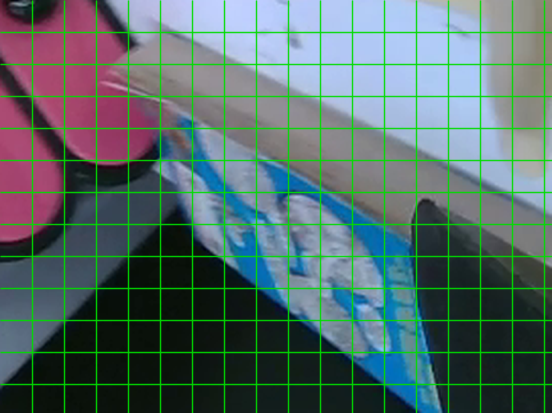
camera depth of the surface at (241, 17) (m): 0.293
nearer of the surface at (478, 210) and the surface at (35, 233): surface at (478, 210)
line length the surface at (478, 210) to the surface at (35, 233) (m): 0.198
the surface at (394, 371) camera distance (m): 0.336
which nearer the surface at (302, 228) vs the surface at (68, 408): surface at (302, 228)
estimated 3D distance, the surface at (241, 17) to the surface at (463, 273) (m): 0.189
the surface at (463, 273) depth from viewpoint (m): 0.127
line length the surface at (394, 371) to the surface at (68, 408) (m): 0.176
